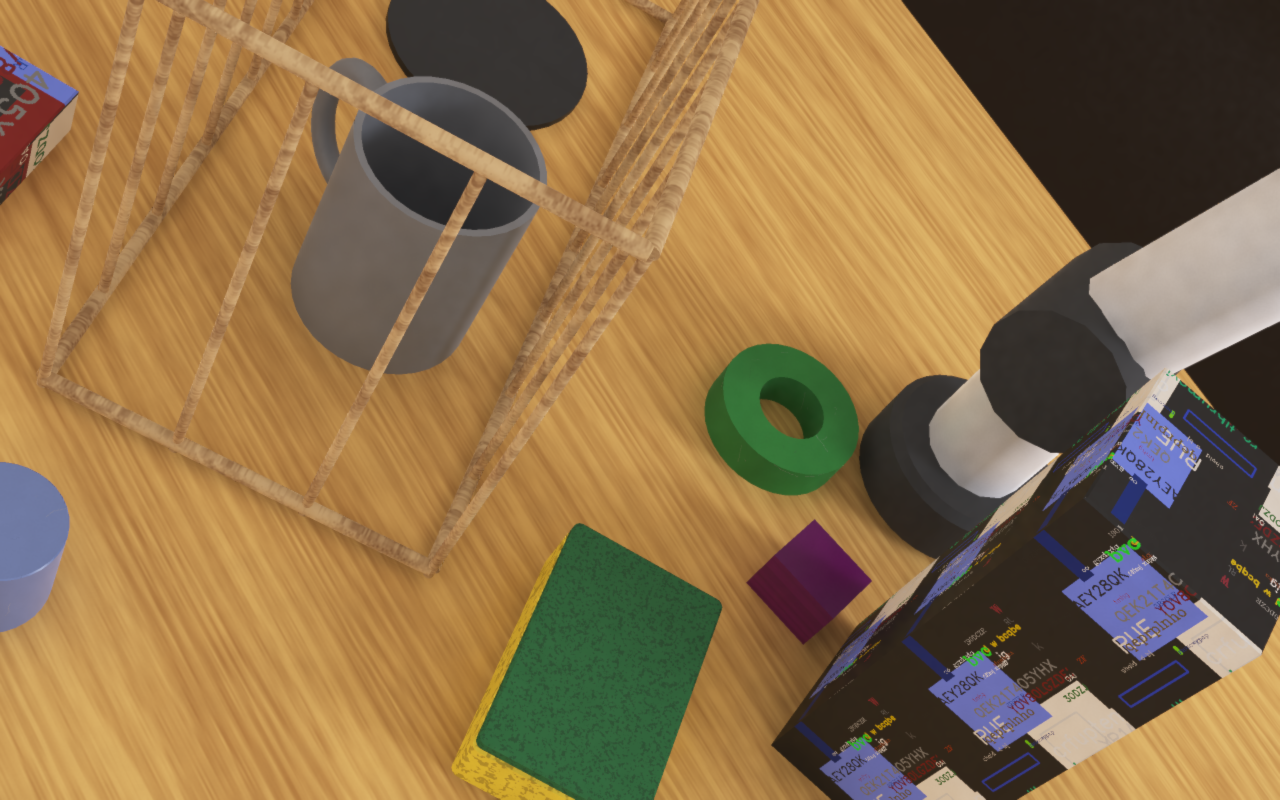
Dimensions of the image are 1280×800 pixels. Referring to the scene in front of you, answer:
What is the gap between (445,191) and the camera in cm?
69.0

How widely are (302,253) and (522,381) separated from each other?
102mm

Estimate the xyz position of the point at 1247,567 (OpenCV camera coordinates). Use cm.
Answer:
(18.8, 5.2, 51.5)

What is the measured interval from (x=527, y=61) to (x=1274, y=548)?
432mm

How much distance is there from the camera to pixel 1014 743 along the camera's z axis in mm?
579

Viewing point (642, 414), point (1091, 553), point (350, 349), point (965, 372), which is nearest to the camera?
point (1091, 553)

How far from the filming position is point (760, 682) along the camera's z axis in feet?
2.204

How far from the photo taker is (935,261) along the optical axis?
85.5cm

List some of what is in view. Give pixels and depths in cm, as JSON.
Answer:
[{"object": "block", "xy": [809, 582], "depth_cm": 67.6}, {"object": "sponge", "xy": [590, 679], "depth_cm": 60.0}]

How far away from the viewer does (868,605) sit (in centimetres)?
71.6

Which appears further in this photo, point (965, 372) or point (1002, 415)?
point (965, 372)

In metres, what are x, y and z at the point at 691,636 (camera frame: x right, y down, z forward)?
(0.019, 0.089, 0.628)

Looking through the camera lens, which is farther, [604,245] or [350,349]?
[350,349]

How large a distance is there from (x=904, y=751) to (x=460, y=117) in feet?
0.978

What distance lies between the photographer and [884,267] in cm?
83.6

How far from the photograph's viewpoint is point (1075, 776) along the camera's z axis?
71.2 centimetres

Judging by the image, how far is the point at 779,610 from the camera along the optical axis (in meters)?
0.690

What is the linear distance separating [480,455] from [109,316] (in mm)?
153
